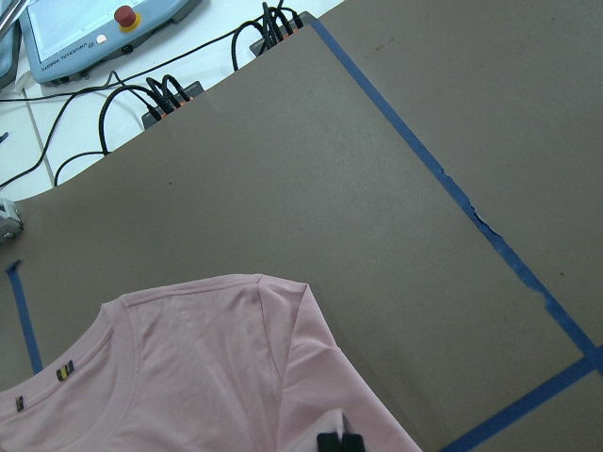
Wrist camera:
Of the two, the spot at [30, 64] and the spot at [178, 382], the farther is the spot at [30, 64].
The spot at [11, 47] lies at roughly 27.6 inches from the camera.
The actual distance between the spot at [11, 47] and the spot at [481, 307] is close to 31.2 inches.
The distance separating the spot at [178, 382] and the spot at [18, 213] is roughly 10.4 inches.
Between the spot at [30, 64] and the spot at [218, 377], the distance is 24.0 inches.
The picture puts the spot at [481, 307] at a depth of 13.0 inches.
